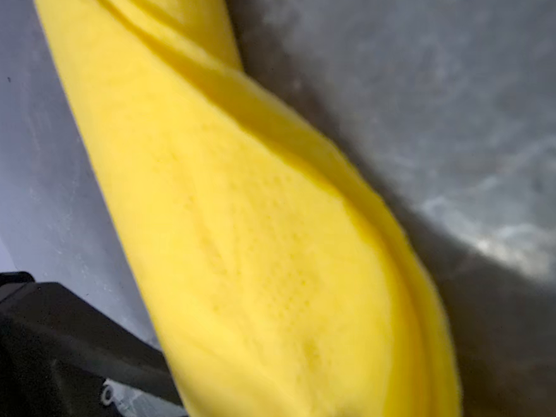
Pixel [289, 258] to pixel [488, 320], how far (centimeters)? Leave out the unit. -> 2.8
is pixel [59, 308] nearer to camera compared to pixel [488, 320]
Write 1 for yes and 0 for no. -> 0
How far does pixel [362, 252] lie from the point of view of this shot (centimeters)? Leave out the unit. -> 5.3
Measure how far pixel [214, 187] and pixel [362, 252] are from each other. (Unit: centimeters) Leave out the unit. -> 2.5
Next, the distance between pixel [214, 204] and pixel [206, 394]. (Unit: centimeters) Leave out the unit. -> 5.2
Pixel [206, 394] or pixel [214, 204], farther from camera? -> pixel [206, 394]
